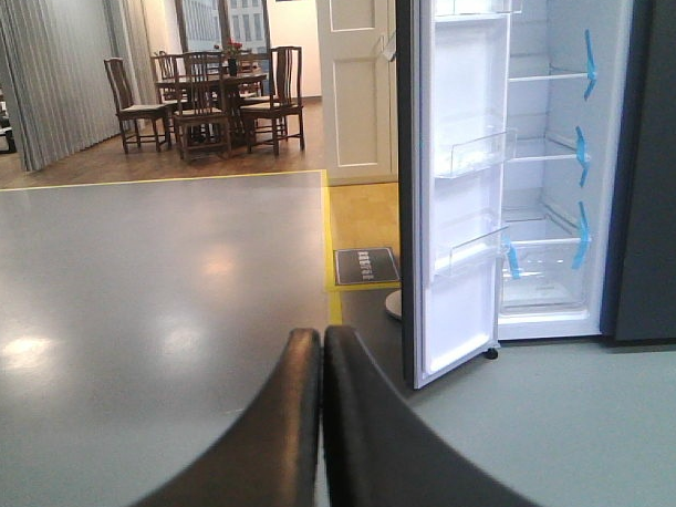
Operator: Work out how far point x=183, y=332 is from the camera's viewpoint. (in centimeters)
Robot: 208.7
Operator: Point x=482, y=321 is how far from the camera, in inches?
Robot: 67.9
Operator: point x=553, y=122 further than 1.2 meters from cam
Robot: Yes
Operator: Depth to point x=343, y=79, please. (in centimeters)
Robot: 398.0
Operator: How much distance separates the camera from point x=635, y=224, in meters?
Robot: 1.647
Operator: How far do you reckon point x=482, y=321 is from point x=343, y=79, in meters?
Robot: 2.735
